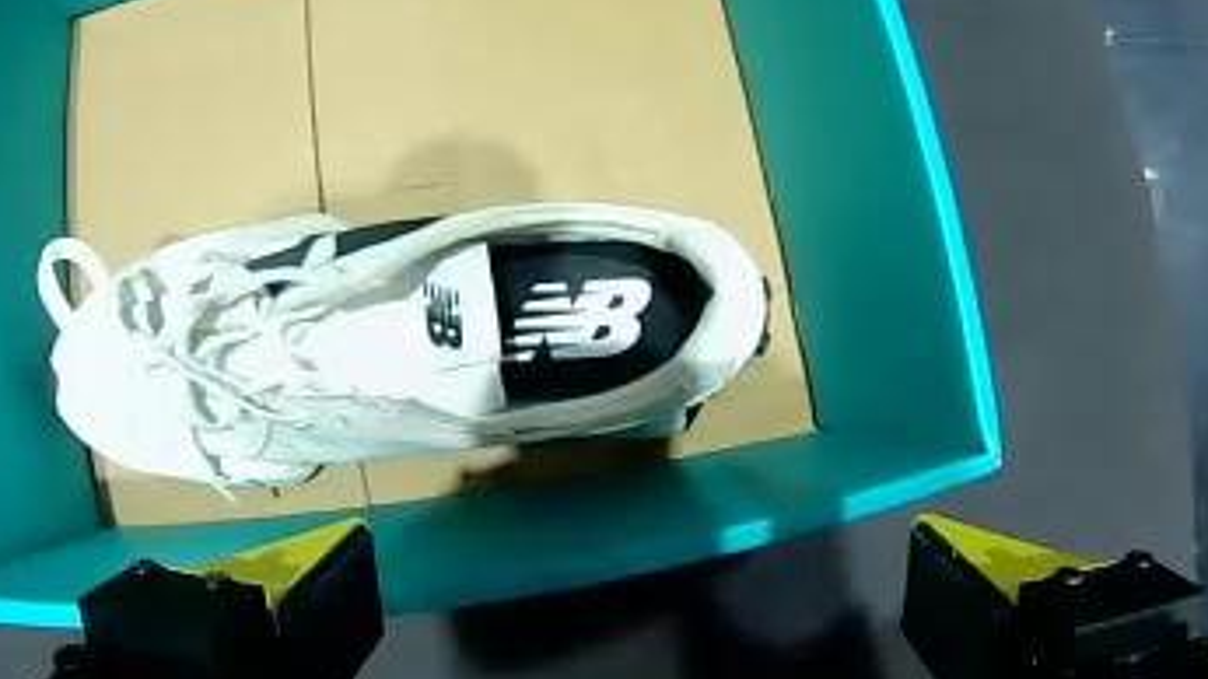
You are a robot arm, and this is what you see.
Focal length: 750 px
[request] If an object at the centre and the white sneaker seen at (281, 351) were listed from left to right, would the white sneaker be listed after or before the centre object?
[A] before [B] after
[reply] A
[request] Say the white sneaker is blown leftward. Does it drift toward the middle or the edge of the image?
[A] the edge [B] the middle
[reply] A
